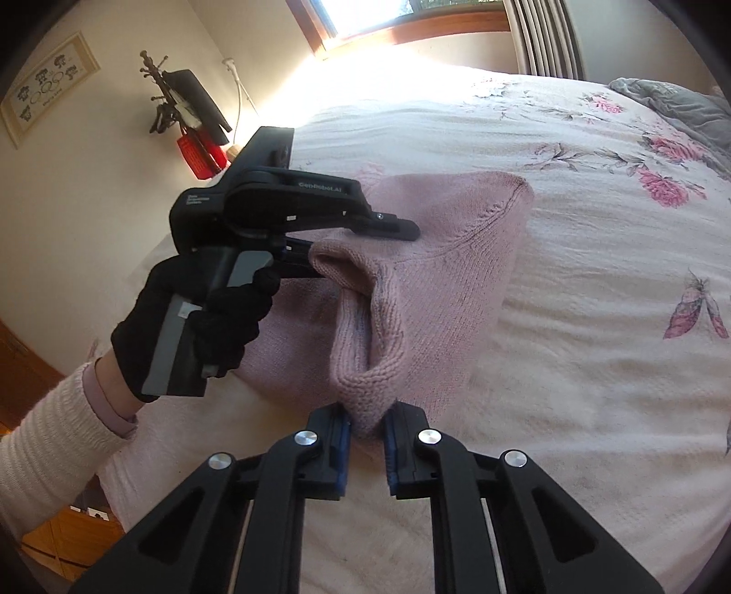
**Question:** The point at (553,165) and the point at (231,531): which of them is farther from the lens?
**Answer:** the point at (553,165)

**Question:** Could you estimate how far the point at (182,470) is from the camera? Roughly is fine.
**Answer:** ~22 cm

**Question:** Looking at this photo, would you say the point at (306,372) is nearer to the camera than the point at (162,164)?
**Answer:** yes

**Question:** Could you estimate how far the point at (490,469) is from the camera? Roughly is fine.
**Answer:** ~7 cm

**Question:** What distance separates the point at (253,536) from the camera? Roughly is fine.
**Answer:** ~4 cm

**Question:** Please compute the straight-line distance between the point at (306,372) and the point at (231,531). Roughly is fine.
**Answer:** ~20 cm

